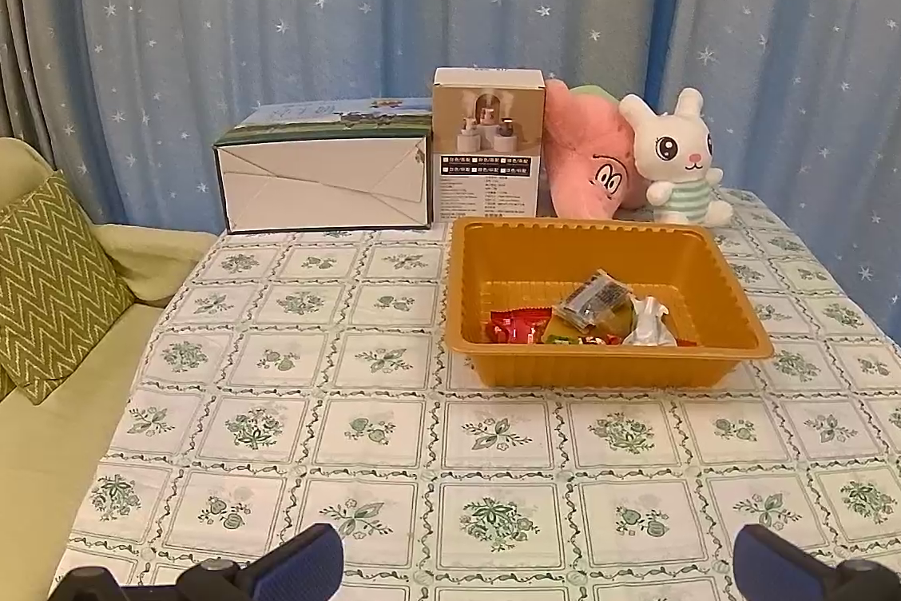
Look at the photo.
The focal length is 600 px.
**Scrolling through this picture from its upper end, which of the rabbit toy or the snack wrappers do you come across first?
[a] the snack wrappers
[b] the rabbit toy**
[b] the rabbit toy

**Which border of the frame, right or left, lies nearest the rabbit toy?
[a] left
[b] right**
[b] right

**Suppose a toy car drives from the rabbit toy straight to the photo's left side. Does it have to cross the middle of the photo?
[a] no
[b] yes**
[b] yes

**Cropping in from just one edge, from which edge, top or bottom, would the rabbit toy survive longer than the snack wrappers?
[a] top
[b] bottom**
[b] bottom

